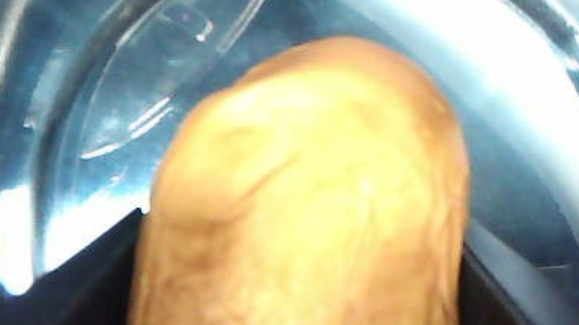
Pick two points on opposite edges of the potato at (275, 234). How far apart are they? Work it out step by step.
Actual span ≈ 4.1 cm
Endpoints: (144, 225), (460, 247)
Span in the image = √((460 − 144)² + (247 − 225)²) = 317 px
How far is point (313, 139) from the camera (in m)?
0.081
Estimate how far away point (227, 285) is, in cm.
7.6
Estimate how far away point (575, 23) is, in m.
0.150
